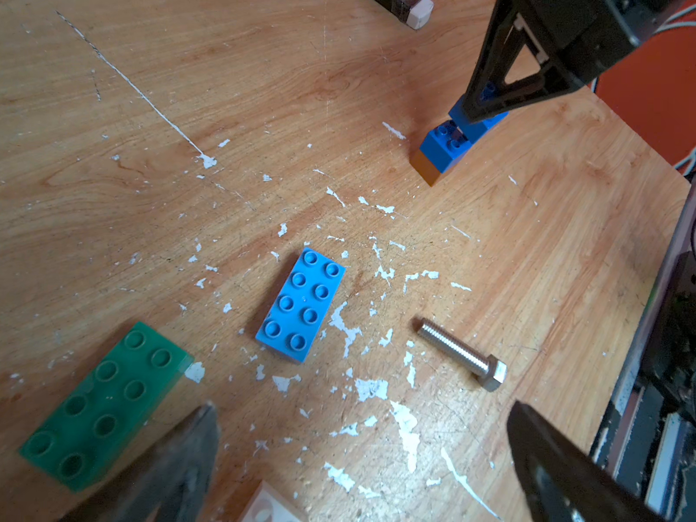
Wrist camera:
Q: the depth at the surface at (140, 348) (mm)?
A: around 154 millimetres
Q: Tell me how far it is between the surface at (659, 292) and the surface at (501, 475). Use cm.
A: around 28 centimetres
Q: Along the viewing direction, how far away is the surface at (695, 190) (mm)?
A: around 409 millimetres
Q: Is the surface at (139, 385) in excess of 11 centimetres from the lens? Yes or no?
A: yes
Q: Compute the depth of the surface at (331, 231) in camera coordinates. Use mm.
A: around 231 millimetres
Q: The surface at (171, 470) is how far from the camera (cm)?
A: around 8 centimetres
